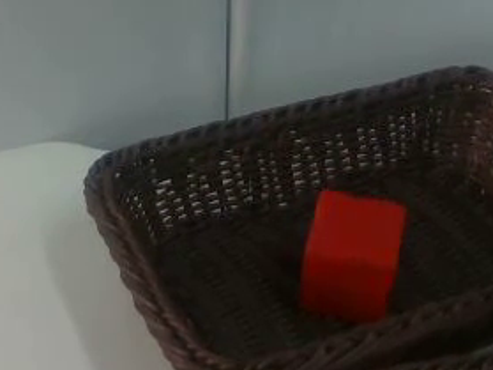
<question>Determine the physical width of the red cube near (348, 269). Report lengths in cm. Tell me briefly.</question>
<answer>Just about 4.7 centimetres.</answer>
